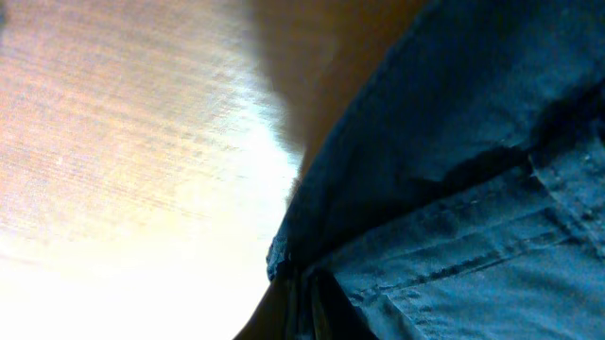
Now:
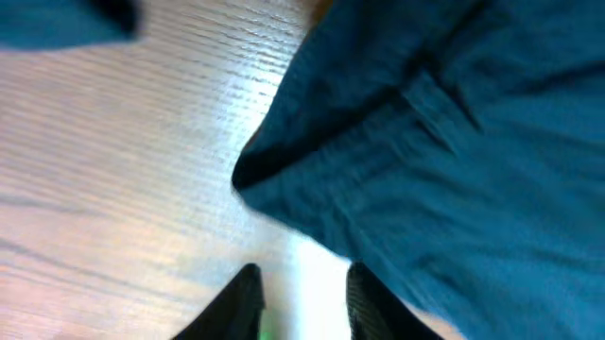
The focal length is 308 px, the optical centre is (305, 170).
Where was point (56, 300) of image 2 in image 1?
out of view
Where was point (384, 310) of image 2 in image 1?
on the gripper
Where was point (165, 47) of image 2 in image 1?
[142, 119]
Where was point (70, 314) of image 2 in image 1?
out of view
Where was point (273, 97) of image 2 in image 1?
[294, 183]
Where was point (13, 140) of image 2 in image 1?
out of view
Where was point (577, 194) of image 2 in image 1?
out of view
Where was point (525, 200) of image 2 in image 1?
out of view
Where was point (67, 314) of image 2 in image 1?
out of view
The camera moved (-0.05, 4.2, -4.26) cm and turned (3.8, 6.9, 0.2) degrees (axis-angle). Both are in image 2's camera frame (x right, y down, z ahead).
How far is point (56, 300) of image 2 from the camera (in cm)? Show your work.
Match in image 1: out of view, so can't triangulate
Depth ≈ 24.6 cm
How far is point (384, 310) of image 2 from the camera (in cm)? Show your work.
Match in image 1: it moves with the camera, so can't triangulate
Depth ≈ 6.4 cm
